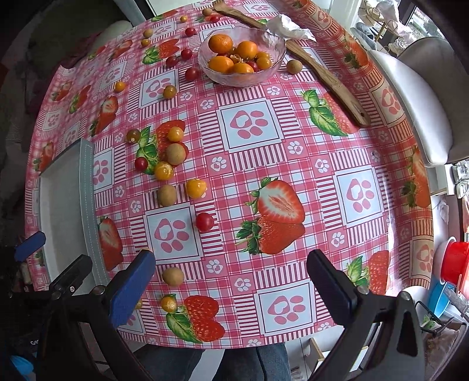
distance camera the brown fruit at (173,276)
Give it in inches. About 7.6 in
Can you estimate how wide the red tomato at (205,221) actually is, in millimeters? About 21 mm
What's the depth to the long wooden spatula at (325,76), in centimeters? About 20.5 cm
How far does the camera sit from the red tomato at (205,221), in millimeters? About 199 mm
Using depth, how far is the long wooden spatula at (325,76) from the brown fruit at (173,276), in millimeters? About 358 mm
